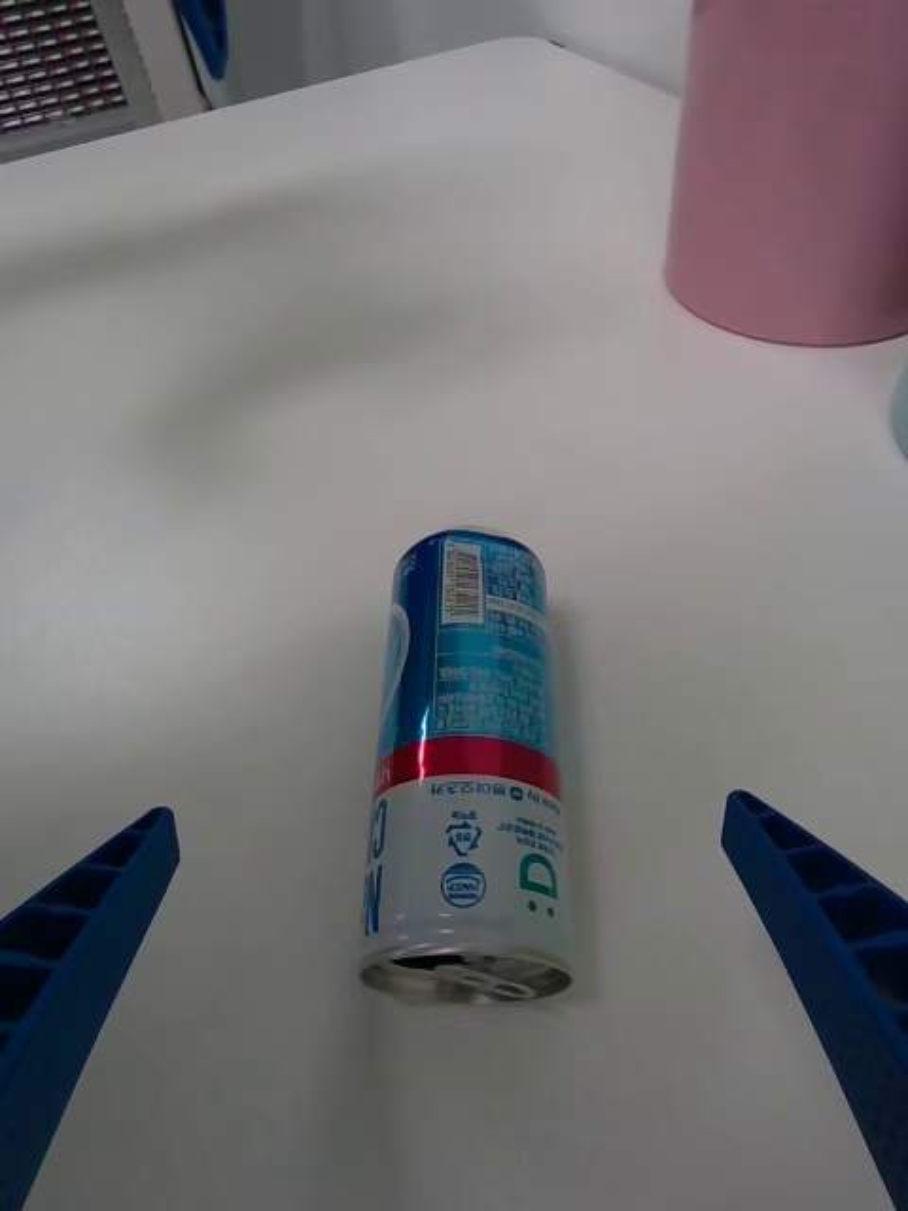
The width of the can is 2 inches.
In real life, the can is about 5 inches long.
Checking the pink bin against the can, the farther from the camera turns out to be the pink bin.
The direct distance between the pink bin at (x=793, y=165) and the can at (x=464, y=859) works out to 13 inches.
